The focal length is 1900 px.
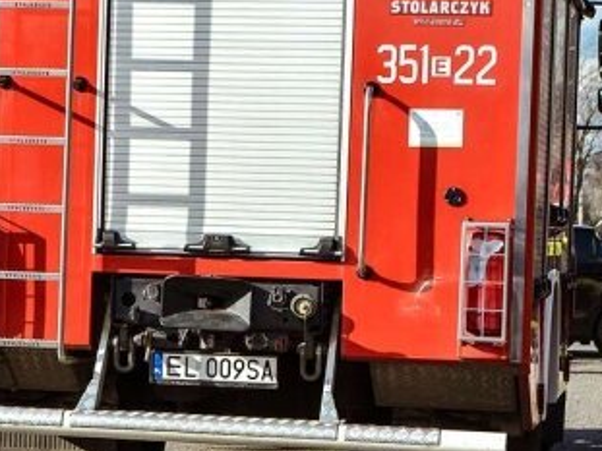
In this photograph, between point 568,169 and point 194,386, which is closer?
point 194,386

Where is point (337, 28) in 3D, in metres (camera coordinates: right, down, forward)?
(0.17, -0.90, 8.78)

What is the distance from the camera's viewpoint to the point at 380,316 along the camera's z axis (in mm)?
8717

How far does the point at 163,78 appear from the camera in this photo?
29.2 feet

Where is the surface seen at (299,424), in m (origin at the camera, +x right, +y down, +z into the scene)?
(-0.01, 0.88, 8.45)

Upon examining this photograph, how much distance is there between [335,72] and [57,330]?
1.77 meters

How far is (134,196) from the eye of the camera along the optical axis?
8914mm

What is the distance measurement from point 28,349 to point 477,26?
2.57 m

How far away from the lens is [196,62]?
8894 millimetres

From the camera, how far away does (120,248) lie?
8921mm

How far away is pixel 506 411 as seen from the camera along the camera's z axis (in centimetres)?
890

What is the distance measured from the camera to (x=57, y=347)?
8.92m

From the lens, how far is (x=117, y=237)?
8920 mm

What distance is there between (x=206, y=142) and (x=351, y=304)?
102cm

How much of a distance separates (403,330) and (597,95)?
5345 mm

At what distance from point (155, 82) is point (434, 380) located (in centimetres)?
189

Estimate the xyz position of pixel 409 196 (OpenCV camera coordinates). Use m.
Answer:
(0.49, -0.13, 8.67)

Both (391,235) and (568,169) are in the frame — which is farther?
(568,169)

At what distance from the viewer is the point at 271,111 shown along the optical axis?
8.84 metres

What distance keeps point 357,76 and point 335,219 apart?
0.66 metres
